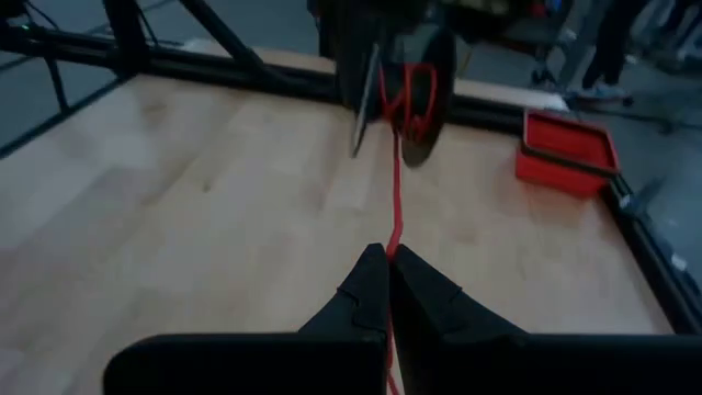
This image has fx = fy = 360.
Question: Work out which of the surface at (417, 168) and the surface at (535, 41) is closer to the camera.
Answer: The surface at (417, 168).

Question: Could you tell me how far apart the surface at (417, 168) and the surface at (137, 267) really are (centimeters)? Round it.
Answer: 33 centimeters.

Question: What's nearer the camera in this picture, the surface at (137, 267) or the surface at (494, 244)?
Answer: The surface at (137, 267).

Question: The surface at (329, 272) and the surface at (290, 157): how much farther off is the second one (centimeters)? Round it.
Answer: 12 centimeters.

